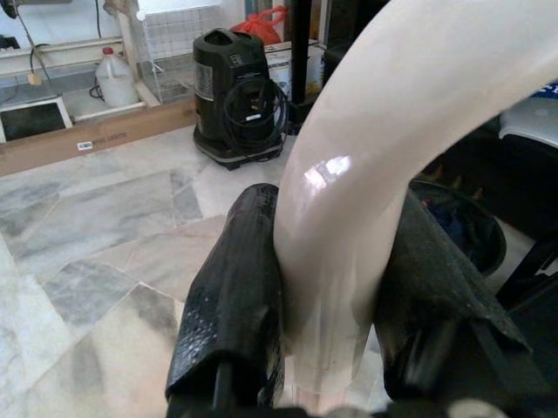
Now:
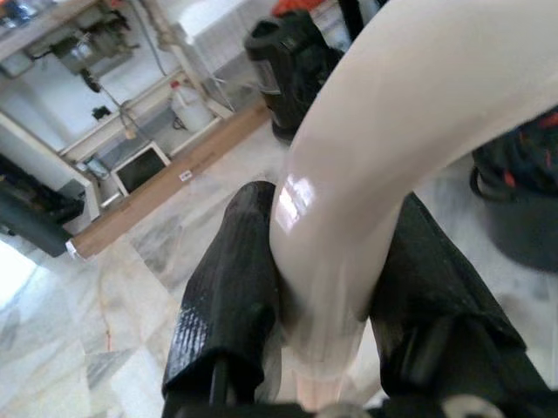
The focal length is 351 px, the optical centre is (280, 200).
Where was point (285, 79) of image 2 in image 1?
[221, 92]
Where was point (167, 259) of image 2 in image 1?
[28, 225]
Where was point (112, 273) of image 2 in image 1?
out of view
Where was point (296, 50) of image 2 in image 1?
[240, 70]
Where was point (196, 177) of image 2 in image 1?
[96, 151]
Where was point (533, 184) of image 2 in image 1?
hidden
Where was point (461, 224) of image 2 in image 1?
hidden
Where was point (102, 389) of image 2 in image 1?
out of view
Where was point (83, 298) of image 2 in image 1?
out of view
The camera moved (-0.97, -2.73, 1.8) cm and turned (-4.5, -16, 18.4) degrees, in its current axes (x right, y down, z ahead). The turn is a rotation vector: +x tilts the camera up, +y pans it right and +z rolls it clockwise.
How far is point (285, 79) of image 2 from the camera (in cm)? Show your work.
Same point in image 1: (221, 92)
Lens distortion: small
Corrected for the turn = (221, 92) rotated by (4.5, 16, -18.4) degrees = (282, 73)
Shift in y = 73 - 79 = -6 px, too small to triangulate
Depth by eye ~ 107.7 cm
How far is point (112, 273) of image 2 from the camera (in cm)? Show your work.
Same point in image 1: out of view, so can't triangulate
Depth by eye ~ 125.7 cm
